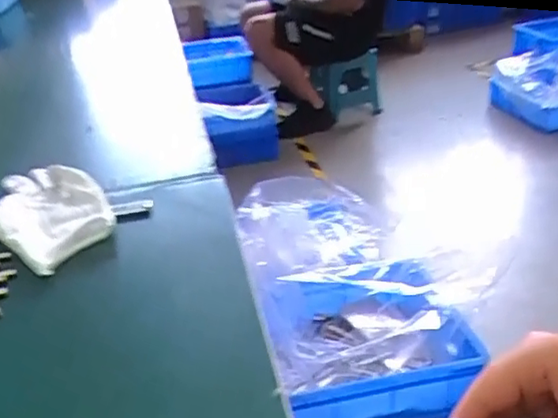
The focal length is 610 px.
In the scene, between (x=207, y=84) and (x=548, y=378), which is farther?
(x=207, y=84)

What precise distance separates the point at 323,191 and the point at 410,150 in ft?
2.17

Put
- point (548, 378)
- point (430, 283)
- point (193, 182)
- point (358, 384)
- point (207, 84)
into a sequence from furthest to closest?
point (207, 84) > point (430, 283) > point (358, 384) > point (193, 182) > point (548, 378)

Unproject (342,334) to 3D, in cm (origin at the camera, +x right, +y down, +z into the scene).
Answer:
(11.2, 22.1, 107.2)

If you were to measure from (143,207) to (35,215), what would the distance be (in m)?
0.09

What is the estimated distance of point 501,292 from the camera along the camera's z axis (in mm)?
1434

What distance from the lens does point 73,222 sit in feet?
1.70

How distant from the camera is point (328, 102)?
2.10m

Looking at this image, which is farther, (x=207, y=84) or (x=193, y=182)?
(x=207, y=84)

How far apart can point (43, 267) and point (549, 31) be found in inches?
87.02

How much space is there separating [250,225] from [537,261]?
2.279 ft

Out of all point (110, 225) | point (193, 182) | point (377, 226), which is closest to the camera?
point (110, 225)

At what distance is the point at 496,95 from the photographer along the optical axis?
2.03 metres

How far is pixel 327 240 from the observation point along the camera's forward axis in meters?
1.51

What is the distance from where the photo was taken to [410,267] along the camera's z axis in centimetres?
104.1

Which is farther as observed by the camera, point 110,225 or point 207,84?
point 207,84

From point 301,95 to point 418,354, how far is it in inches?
47.87

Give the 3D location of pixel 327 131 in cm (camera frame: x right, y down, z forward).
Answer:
(17.4, -28.2, 220.8)

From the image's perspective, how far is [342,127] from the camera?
2283 millimetres

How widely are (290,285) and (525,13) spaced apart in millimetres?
1767

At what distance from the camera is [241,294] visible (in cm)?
44.9

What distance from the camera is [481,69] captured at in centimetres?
212.4

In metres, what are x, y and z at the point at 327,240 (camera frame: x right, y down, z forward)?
(0.119, 0.077, 1.506)
